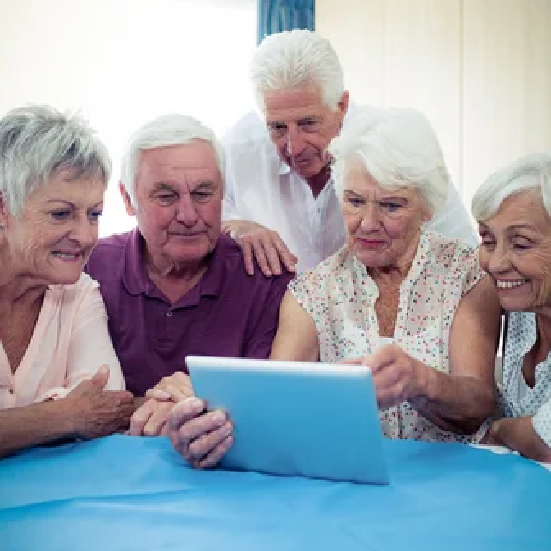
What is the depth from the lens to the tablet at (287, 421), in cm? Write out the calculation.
Edges: (192, 390), (377, 402)
Physical size across the view ≈ 26.1 cm
Size in pixels = sqrt((377 - 192)^2 + (402 - 390)^2) = 185 px
Focal length ≈ 1010 px
Depth = focal length * physical size / size in pixels = 1010 * 26.1 / 185 = 142.5 cm
